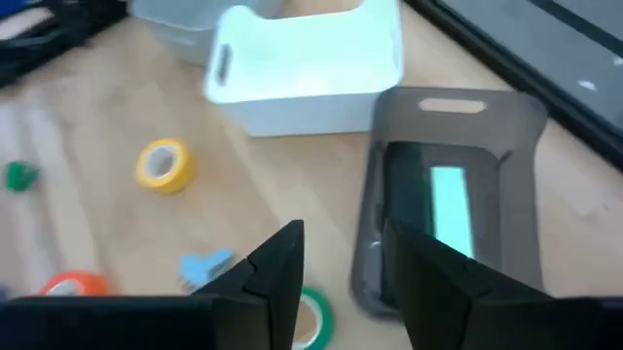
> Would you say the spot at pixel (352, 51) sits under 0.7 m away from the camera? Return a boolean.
true
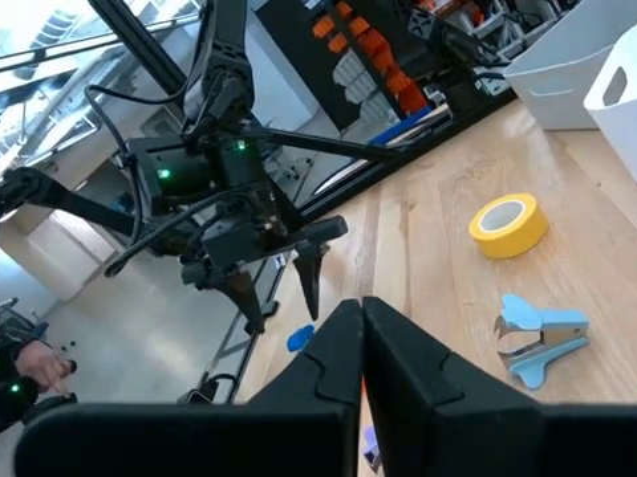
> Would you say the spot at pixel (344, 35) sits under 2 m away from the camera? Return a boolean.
false
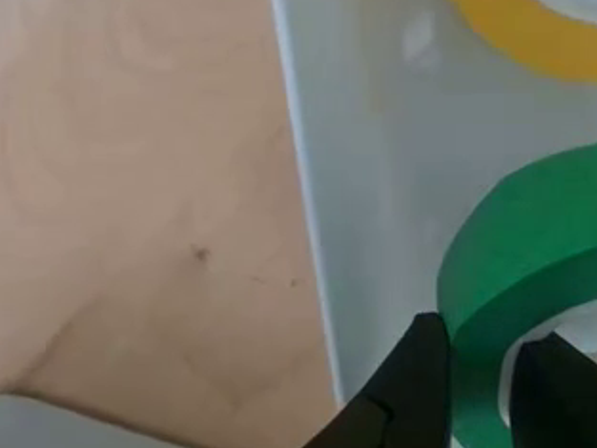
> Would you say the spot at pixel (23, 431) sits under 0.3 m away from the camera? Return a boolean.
true
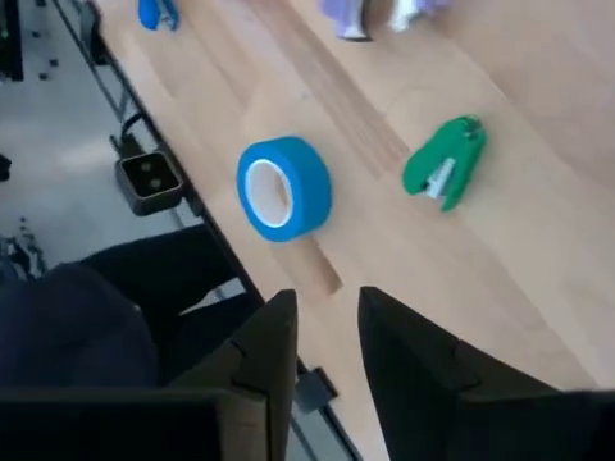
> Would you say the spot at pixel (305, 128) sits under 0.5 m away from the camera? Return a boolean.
true
